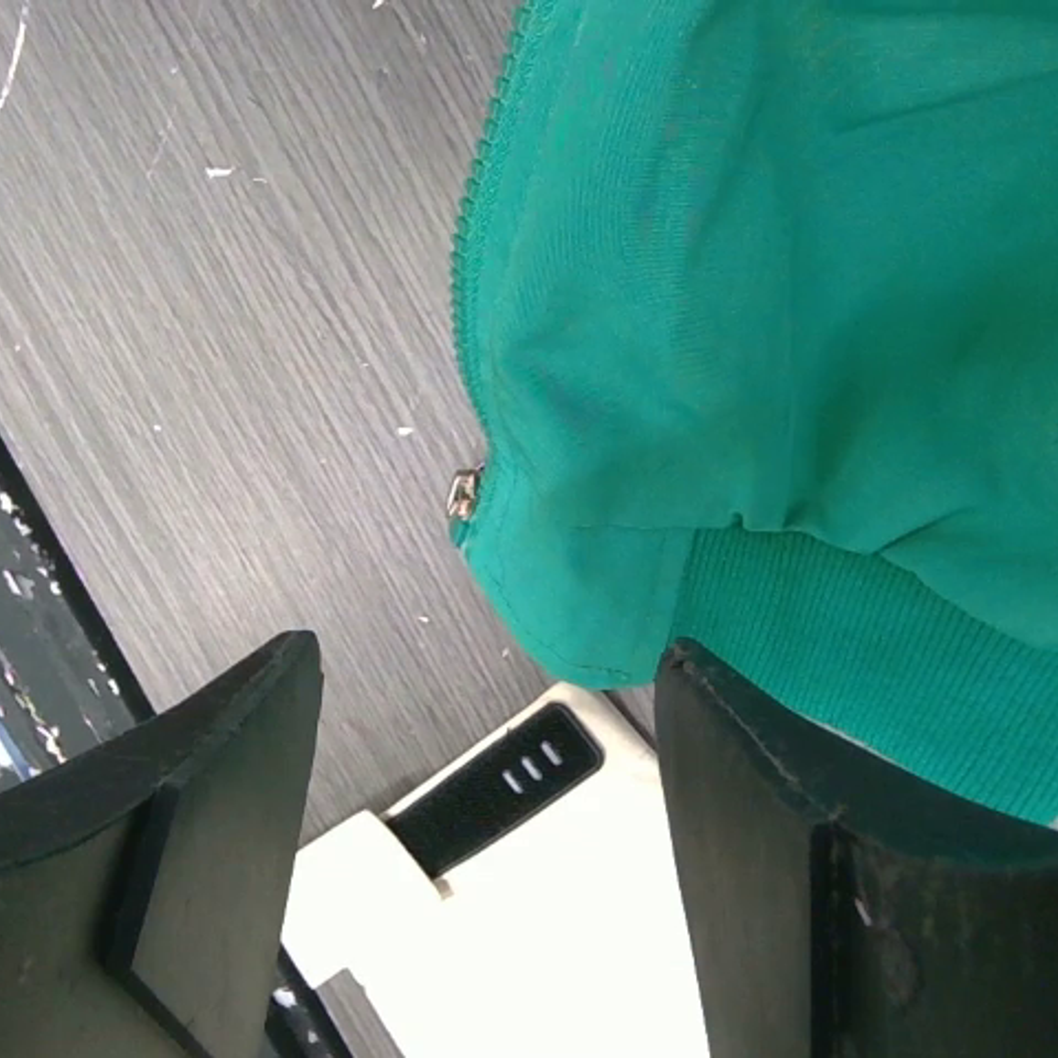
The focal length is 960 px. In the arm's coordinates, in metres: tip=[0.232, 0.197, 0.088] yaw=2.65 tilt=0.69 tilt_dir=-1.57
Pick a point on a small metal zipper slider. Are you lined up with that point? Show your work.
Small metal zipper slider: pixel (461, 497)
Spot straight below the gripper: (564, 575)
Offset right in the picture: about -0.036 m
Offset up in the picture: about 0.006 m
Picture right, in the arm's axes = (cos(yaw), sin(yaw)) = (cos(2.65), sin(2.65)) = (-0.882, 0.472)
Picture up, in the arm's axes = (-sin(yaw), cos(yaw)) = (-0.472, -0.882)
Move = offset right * picture right + offset up * picture up = -0.036 * (-0.882, 0.472) + 0.006 * (-0.472, -0.882) = (0.029, -0.022) m
New position = tip + move = (0.232, 0.197) + (0.029, -0.022) = (0.261, 0.175) m
Distance to move = sqrt(0.029^2 + (-0.022)^2) = 0.036 m
Lined up (within 0.02 m)? 0.036 >= 0.02, so no
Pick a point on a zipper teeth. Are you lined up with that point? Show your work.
Zipper teeth: pixel (481, 181)
Spot straight below the gripper: (564, 575)
Offset right in the picture: about -0.010 m
Offset up in the picture: about 0.072 m
Picture right, in the arm's axes = (cos(yaw), sin(yaw)) = (cos(2.65), sin(2.65)) = (-0.882, 0.472)
Picture up, in the arm's axes = (-sin(yaw), cos(yaw)) = (-0.472, -0.882)
Move = offset right * picture right + offset up * picture up = -0.010 * (-0.882, 0.472) + 0.072 * (-0.472, -0.882) = (-0.025, -0.068) m
New position = tip + move = (0.232, 0.197) + (-0.025, -0.068) = (0.207, 0.129) m
Distance to move = sqrt((-0.025)^2 + (-0.068)^2) = 0.072 m
Lined up (within 0.02 m)? 0.072 >= 0.02, so no
